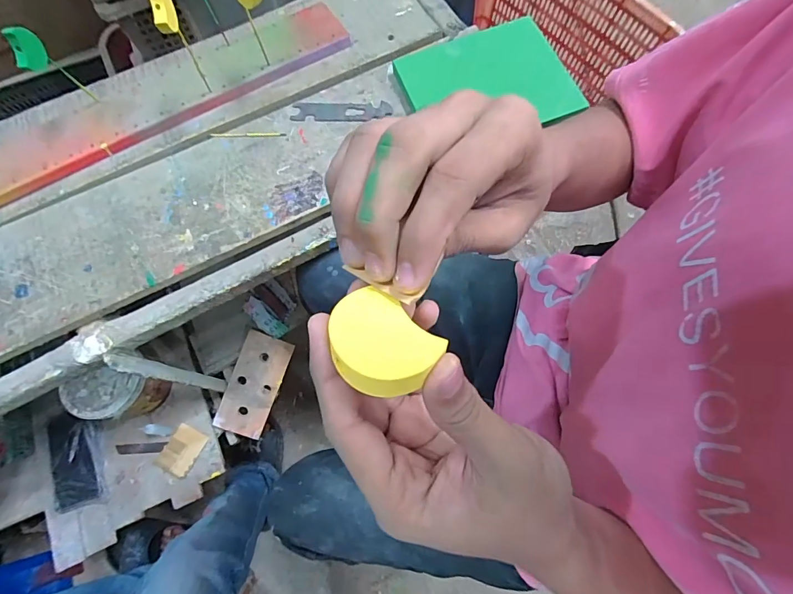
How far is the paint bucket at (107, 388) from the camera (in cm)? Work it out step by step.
Edges: (58, 392), (170, 392)
Actual size across the view ≈ 19.8 cm
Size in pixels = 170 - 58 = 112 px
Focal length ≈ 400 px
Depth = focal length * actual size / size in pixels = 400 * 19.8 / 112 = 70.7 cm
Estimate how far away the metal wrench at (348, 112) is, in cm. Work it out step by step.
Edges: (292, 114), (393, 112)
Actual size across the view ≈ 13.7 cm
Size in pixels = sqrt((393 - 292)^2 + (114 - 112)^2) = 101 px
Depth = focal length * actual size / size in pixels = 400 * 13.7 / 101 = 54.3 cm
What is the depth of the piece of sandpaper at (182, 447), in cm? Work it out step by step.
Edges: (196, 429), (168, 473)
Actual size across the view ≈ 9.6 cm
Size in pixels = sqrt((196 - 168)^2 + (473 - 429)^2) = 52 px
Depth = focal length * actual size / size in pixels = 400 * 9.6 / 52 = 73.8 cm
